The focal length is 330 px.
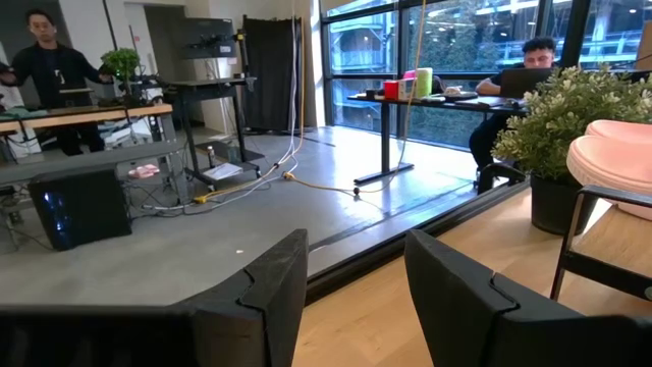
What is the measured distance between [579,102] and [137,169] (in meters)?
3.160

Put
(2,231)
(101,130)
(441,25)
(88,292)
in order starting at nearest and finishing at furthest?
1. (88,292)
2. (2,231)
3. (101,130)
4. (441,25)

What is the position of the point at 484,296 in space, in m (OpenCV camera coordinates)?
(0.030, 0.021, 0.064)

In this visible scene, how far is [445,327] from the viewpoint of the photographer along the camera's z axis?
77 mm

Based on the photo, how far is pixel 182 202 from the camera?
9.270 ft

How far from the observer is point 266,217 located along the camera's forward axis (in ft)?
8.199

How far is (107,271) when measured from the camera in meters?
1.946

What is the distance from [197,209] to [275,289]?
2.872 meters

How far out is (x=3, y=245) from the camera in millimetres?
2316

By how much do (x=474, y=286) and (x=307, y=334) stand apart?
0.892 feet

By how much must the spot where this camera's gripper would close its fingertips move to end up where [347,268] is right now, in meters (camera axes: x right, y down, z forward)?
(0.011, 0.075, 0.269)

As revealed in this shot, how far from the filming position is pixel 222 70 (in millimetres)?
3292

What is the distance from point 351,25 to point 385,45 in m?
0.578

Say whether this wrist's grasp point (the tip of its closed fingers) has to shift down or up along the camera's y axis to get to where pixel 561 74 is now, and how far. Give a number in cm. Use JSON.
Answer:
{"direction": "up", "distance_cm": 17.2}

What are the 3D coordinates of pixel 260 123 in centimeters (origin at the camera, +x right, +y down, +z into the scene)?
(-107.3, -97.9, 513.9)

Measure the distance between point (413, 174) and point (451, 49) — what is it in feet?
4.563

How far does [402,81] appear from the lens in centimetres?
229.4

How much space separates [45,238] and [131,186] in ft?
2.200

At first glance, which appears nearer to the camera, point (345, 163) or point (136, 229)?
point (136, 229)

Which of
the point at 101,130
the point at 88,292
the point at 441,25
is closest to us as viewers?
the point at 88,292

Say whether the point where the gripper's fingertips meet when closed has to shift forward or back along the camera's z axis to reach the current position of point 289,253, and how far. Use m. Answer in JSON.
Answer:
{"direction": "back", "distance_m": 0.025}

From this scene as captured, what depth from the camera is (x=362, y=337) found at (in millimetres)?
300

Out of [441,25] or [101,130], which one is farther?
[441,25]

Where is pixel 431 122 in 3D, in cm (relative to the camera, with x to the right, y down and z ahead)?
(114.8, -71.7, 369.9)

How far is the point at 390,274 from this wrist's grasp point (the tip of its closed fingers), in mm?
294

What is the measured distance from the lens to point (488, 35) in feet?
10.171

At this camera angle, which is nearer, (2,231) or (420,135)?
(2,231)
